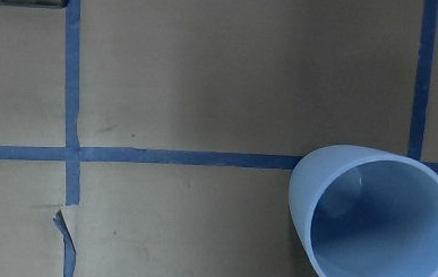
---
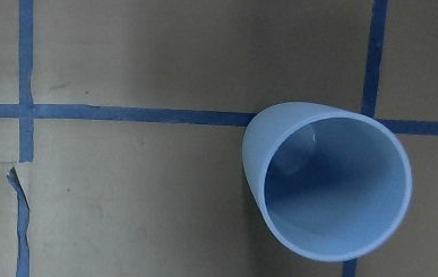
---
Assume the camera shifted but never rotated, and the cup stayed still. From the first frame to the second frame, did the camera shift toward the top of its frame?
no
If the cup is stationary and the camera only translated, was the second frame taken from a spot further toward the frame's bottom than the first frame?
yes
